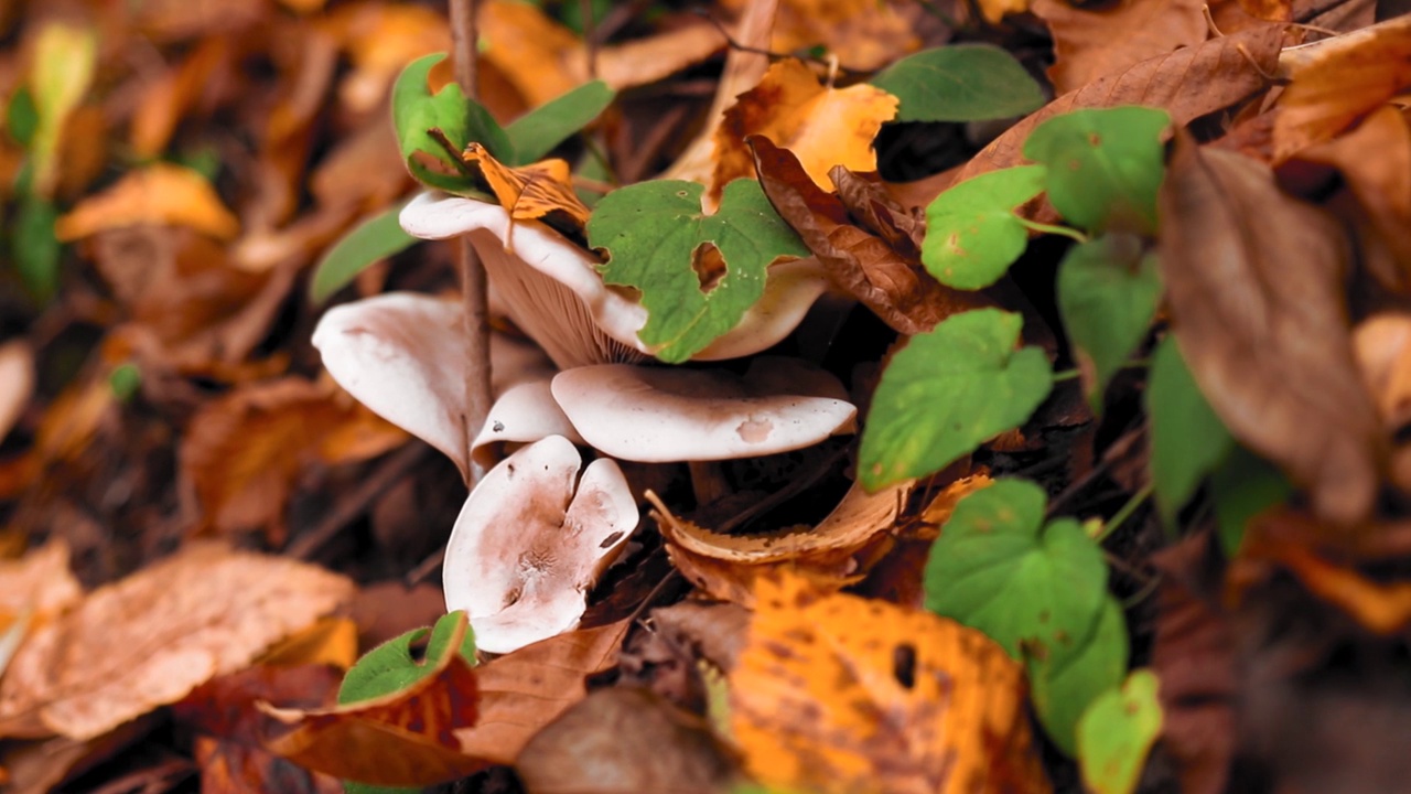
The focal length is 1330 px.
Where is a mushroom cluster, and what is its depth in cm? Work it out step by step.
Position in the image: (568, 410)
Edge pixels: (331, 372), (855, 410)
Span in pixels = sqrt((855 - 331)^2 + (410 - 372)^2) = 525 px
True span ≈ 9.6 cm
Depth = focal length * true span / span in pixels = 1330 * 9.6 / 525 = 24.3 cm
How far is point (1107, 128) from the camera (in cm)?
19.0
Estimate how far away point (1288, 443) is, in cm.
16.4
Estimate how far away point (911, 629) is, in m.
0.193
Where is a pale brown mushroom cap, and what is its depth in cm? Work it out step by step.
Position in the image: (703, 410)
Edge pixels: (559, 405), (855, 410)
Span in pixels = sqrt((855 - 559)^2 + (410 - 405)^2) = 296 px
True span ≈ 5.1 cm
Depth = focal length * true span / span in pixels = 1330 * 5.1 / 296 = 22.9 cm
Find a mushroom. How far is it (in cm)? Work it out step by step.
Position in the image: (418, 363)
Edge pixels: (316, 330), (564, 422)
Span in pixels = sqrt((564 - 316)^2 + (422 - 330)^2) = 265 px
True span ≈ 5.4 cm
Depth = focal length * true span / span in pixels = 1330 * 5.4 / 265 = 27.1 cm
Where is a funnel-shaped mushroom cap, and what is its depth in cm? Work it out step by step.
Position in the image: (583, 296)
Edge pixels: (406, 227), (786, 333)
Span in pixels = sqrt((786 - 406)^2 + (333 - 227)^2) = 395 px
True span ≈ 6.8 cm
Depth = focal length * true span / span in pixels = 1330 * 6.8 / 395 = 22.9 cm
